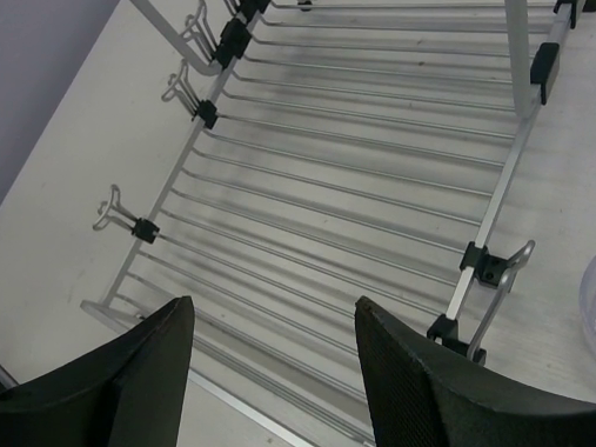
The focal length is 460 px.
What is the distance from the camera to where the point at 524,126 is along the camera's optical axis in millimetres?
313

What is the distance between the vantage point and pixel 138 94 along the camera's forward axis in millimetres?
643

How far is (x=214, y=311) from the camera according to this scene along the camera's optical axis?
448mm

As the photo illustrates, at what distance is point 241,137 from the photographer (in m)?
0.521

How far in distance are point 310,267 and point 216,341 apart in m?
0.115

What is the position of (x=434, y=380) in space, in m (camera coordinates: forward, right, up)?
(0.081, 0.024, -0.027)

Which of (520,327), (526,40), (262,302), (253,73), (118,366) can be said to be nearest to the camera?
(118,366)

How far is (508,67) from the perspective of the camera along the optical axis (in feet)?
1.353

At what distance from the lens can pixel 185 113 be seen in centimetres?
58.0

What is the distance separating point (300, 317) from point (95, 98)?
0.500 meters

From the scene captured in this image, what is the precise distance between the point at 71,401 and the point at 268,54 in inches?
21.13

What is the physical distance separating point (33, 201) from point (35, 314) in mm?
187

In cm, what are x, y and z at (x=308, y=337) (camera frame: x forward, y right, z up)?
(39.6, 0.9, -9.8)

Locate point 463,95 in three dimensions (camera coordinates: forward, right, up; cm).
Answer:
(42.1, 14.7, 11.3)

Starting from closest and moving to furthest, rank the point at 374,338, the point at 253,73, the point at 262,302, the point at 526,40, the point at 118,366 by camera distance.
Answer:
the point at 118,366 < the point at 374,338 < the point at 526,40 < the point at 262,302 < the point at 253,73

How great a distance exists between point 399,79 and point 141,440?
43.2 centimetres

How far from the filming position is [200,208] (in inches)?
19.96

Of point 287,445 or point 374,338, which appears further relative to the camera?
point 287,445

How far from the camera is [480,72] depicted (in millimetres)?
423

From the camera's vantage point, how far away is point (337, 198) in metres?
0.437

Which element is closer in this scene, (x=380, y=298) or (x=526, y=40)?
(x=526, y=40)

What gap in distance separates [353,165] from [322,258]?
0.311 ft
